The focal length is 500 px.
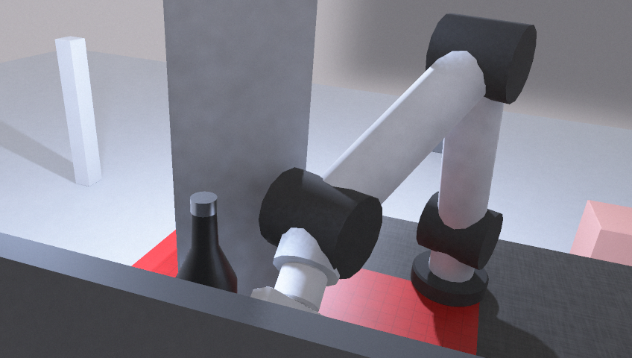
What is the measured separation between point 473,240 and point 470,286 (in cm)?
10.7

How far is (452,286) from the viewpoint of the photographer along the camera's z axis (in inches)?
34.86

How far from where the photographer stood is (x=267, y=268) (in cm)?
75.6

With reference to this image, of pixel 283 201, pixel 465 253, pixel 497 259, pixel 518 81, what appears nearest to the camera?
pixel 283 201

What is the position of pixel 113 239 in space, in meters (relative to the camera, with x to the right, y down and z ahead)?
(-0.990, 0.297, 2.430)

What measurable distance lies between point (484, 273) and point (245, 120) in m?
0.555

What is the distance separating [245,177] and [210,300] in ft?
1.401

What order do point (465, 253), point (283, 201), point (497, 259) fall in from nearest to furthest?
point (283, 201)
point (465, 253)
point (497, 259)

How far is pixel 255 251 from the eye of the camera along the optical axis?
29.06 inches

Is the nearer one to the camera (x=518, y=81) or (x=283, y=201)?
(x=283, y=201)

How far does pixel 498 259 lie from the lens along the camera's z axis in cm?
103.9

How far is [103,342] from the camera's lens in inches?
11.32

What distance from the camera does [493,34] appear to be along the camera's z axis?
65.1 centimetres

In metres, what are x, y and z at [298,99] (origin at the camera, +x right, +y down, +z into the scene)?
(-0.023, -0.104, 0.650)

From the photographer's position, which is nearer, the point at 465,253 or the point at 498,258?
the point at 465,253

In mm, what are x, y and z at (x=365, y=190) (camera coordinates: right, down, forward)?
(60, 14, 605)

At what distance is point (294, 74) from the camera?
2.084 feet

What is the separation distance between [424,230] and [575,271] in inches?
15.08

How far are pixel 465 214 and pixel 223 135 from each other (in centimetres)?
42.3

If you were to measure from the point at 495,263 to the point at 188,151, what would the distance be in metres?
0.690

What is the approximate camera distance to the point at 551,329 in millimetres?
853

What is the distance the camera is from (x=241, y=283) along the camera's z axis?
0.758m

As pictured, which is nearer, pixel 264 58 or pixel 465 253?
pixel 264 58
